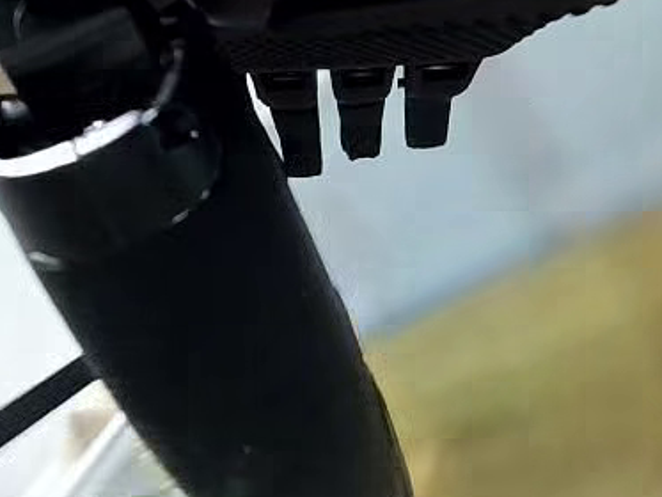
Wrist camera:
Input: Taking 2 inches as the threshold, is point (332, 405) beyond it from the camera? True or false?
Output: True
Input: Point (224, 480) is how far from the camera? [inches]
Output: 3
Input: Length of the straight line joining point (284, 36) and point (224, 480)? [inches]
Output: 2
Input: In three-dimensional space, how far apart are point (428, 47) and point (332, 405)? [inches]
Output: 2
Input: What is the distance between point (331, 405) and point (283, 245), measured point to point? [inches]
Output: 1
Input: Estimate the camera's range to point (331, 405). [inches]
Output: 3
